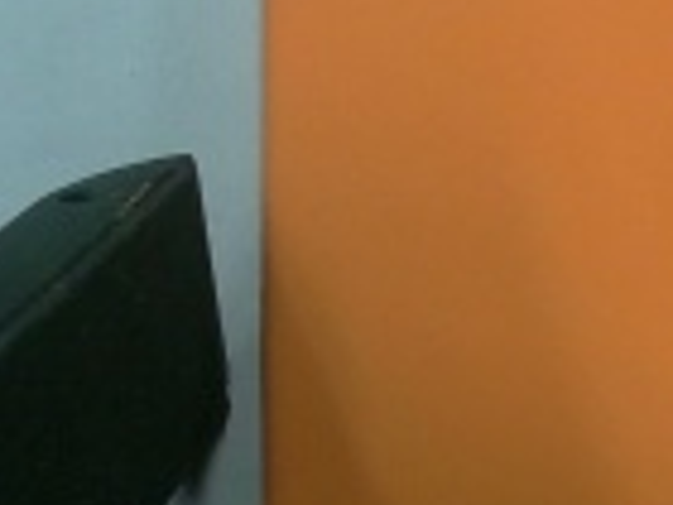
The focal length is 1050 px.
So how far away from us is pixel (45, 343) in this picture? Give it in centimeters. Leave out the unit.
7.2
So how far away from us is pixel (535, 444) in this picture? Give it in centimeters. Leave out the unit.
7.7
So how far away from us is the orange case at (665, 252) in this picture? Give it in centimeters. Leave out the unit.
8.3
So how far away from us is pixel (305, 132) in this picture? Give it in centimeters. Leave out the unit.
9.4
